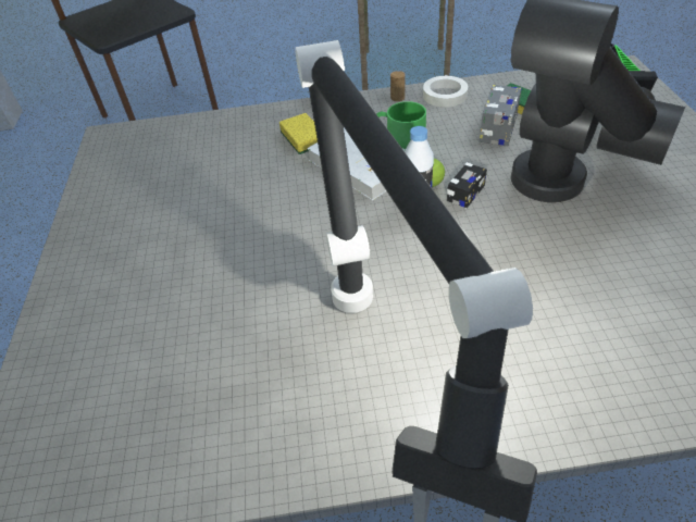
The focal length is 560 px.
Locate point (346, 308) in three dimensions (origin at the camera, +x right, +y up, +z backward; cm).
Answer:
(-0.3, -7.7, -91.7)

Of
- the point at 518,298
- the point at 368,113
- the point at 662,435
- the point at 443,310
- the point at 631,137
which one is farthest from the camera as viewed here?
the point at 631,137

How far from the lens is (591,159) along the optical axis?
1168mm

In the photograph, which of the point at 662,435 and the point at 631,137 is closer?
the point at 662,435

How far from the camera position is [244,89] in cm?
273.4

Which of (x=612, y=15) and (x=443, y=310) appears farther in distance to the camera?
(x=443, y=310)

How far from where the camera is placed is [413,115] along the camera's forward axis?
1.222 m

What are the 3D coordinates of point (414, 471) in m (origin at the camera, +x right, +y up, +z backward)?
(0.063, -0.199, -0.529)

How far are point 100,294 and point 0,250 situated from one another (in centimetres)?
132.9

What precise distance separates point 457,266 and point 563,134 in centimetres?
60.3

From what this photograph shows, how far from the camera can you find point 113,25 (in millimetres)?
2233

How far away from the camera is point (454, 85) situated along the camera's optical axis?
1393 millimetres

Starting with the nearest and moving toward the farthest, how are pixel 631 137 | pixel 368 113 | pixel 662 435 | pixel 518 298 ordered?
pixel 518 298 → pixel 368 113 → pixel 662 435 → pixel 631 137

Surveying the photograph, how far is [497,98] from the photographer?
121.9cm

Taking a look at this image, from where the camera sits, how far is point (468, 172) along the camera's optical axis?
1.097 metres

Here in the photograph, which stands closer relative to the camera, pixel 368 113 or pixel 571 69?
pixel 368 113

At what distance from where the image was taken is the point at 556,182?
3.512ft

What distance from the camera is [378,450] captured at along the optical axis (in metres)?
0.760

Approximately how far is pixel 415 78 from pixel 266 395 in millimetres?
2196

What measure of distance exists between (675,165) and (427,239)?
86.0 centimetres

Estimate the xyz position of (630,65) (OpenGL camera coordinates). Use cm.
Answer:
(57.7, 39.9, -114.5)

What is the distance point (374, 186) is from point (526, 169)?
302 millimetres

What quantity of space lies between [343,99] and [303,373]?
1.356 feet
